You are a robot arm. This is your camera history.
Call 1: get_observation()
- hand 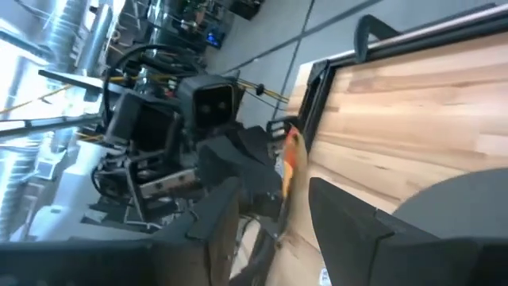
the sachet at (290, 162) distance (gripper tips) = 6cm
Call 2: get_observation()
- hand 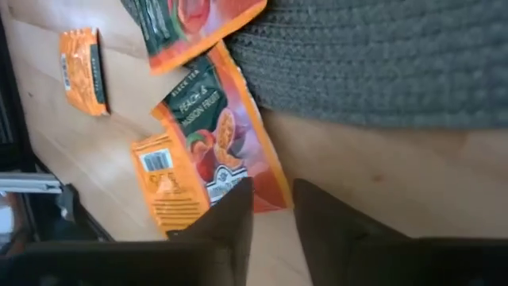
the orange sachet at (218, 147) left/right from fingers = 3cm left
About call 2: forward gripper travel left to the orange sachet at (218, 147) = 2cm
